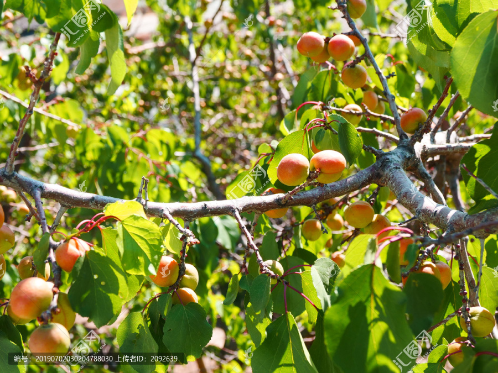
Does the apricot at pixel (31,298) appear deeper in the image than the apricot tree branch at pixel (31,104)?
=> No.
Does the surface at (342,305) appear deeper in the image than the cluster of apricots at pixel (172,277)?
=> No.
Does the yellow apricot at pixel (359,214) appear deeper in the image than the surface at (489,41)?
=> Yes.
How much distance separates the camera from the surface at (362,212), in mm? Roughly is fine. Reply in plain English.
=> The surface at (362,212) sits 599 mm from the camera.
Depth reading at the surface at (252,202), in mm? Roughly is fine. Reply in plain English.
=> The depth at the surface at (252,202) is 558 mm.
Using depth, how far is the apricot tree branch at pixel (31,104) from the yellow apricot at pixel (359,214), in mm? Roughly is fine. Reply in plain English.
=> The distance separating the apricot tree branch at pixel (31,104) and the yellow apricot at pixel (359,214) is roughly 385 mm.
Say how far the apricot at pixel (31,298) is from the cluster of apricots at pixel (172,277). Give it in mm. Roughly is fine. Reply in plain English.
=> Between the apricot at pixel (31,298) and the cluster of apricots at pixel (172,277), the distance is 140 mm.
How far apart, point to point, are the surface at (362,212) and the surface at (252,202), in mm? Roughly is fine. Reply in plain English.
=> The segment joining the surface at (362,212) and the surface at (252,202) has a length of 138 mm.
